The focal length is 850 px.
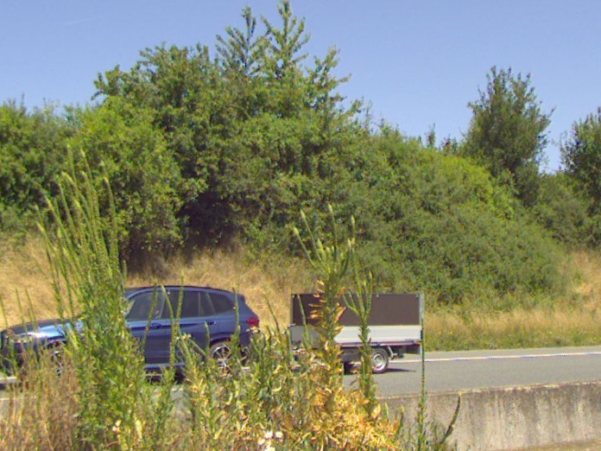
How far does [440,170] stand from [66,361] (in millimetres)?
31899

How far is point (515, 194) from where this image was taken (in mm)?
38150

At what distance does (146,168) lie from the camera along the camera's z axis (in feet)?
87.8

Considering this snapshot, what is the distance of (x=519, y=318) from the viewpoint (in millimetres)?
28288

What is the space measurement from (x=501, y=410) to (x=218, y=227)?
24909 mm

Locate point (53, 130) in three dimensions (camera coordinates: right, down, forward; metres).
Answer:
(-8.08, -2.97, 27.81)

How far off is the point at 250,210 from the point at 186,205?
243 centimetres

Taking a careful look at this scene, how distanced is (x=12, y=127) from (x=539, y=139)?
24.6 m

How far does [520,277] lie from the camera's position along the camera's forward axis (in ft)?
108

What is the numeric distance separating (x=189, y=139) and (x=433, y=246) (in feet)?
31.8

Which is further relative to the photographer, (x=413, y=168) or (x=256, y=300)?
(x=413, y=168)

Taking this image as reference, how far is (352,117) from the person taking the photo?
32394mm

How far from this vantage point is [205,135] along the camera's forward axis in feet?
95.0

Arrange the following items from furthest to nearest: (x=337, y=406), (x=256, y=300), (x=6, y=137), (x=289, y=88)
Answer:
(x=289, y=88), (x=6, y=137), (x=337, y=406), (x=256, y=300)

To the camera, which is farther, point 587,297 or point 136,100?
point 587,297

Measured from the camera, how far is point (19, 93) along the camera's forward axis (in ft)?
93.0

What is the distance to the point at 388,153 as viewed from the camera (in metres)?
35.0

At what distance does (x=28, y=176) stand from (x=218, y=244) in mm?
6791

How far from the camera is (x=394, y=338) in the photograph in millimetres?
17248

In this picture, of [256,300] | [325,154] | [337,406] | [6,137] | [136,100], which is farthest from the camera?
[325,154]

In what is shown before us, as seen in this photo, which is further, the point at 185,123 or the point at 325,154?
the point at 325,154

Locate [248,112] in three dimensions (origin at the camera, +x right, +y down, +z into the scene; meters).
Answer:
(-1.97, -4.03, 32.10)

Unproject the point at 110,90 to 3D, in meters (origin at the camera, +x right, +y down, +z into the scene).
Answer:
(-6.58, -4.46, 29.48)
